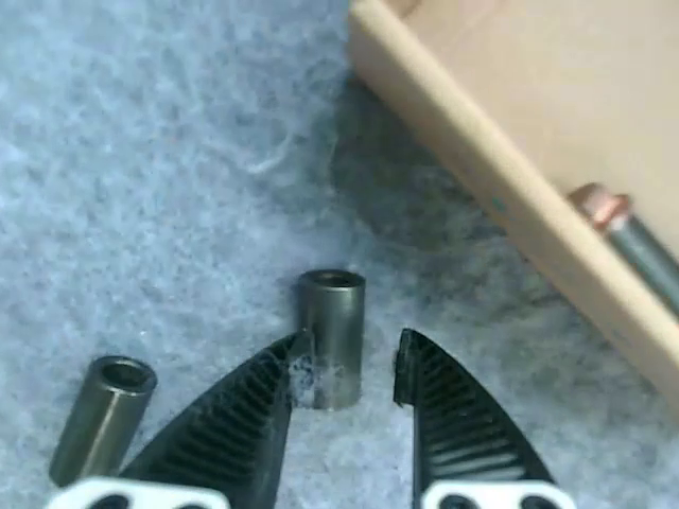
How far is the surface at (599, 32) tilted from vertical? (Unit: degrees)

89°

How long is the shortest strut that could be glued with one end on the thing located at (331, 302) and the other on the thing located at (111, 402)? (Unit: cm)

5 cm

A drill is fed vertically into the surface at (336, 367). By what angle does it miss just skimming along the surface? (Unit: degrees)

67°

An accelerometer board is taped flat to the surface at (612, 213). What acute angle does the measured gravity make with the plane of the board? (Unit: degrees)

61°

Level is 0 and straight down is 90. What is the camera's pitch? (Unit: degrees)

79°

